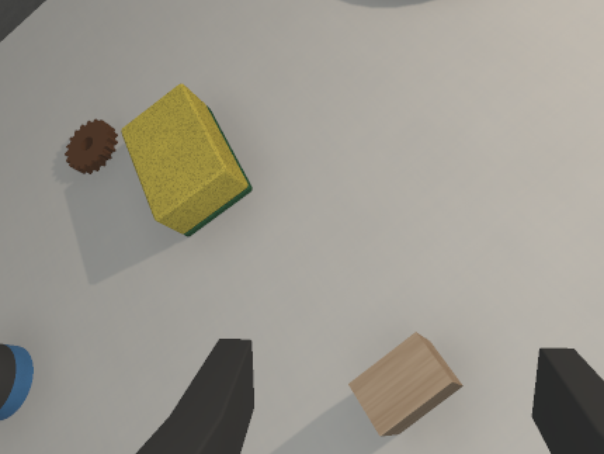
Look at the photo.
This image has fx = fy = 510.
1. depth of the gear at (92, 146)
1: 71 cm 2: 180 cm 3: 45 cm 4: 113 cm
3
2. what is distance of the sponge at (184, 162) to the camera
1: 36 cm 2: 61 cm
1
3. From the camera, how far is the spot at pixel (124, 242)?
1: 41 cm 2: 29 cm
1
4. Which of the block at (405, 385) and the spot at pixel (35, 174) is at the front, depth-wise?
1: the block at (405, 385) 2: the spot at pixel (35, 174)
1
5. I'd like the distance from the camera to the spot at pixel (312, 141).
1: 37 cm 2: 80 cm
1
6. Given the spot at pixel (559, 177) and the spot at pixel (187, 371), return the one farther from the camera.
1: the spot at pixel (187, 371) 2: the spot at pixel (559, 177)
1
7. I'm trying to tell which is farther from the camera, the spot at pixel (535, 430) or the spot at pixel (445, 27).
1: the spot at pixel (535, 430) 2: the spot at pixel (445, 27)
2
